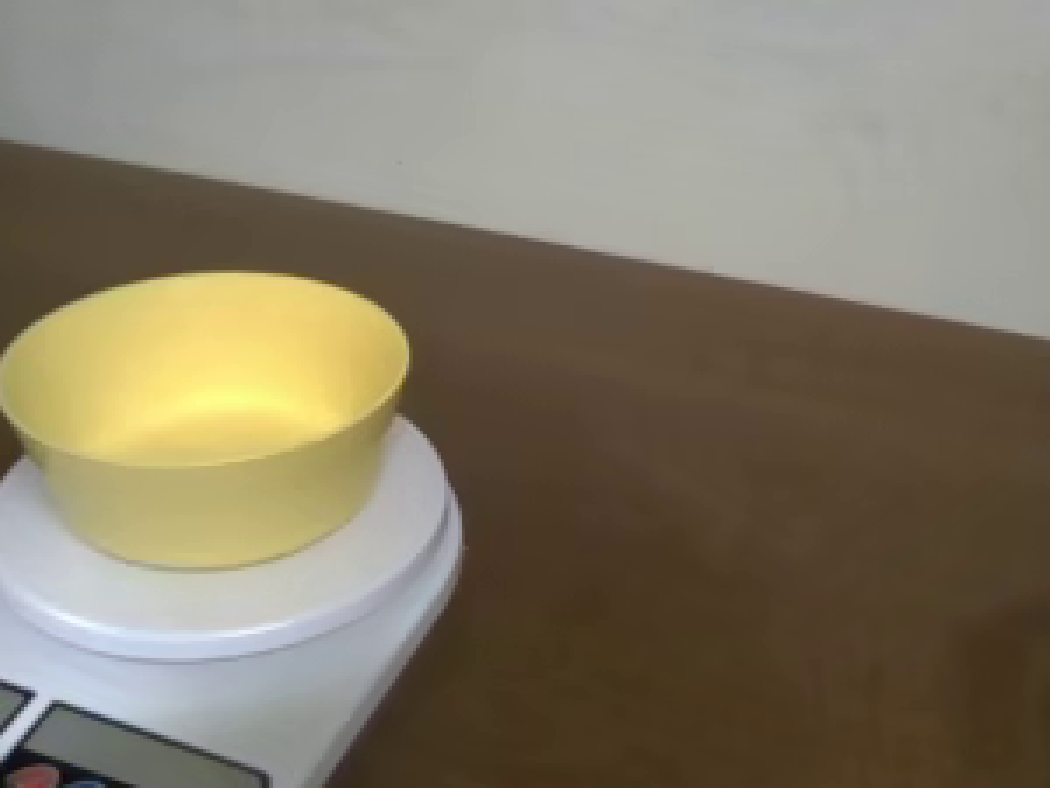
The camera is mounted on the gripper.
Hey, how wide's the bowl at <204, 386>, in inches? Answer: 4.3in
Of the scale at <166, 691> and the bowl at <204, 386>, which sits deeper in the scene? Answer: The bowl
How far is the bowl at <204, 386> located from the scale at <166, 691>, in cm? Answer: 12.2cm
